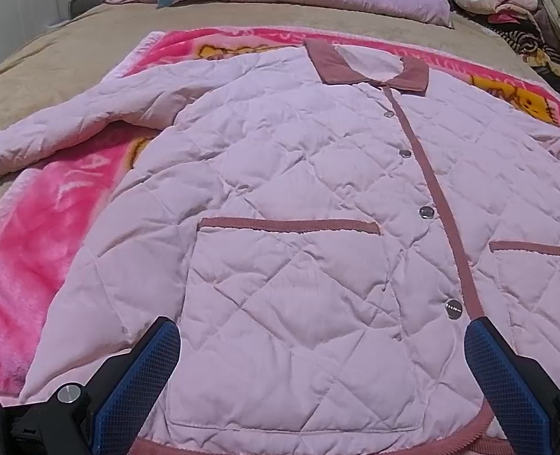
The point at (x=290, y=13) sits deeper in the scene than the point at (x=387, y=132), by 24 inches.
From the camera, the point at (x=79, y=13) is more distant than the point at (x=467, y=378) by 56 inches.
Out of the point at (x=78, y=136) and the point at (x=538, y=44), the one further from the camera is the point at (x=538, y=44).
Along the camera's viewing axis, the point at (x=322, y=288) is 10 inches out.
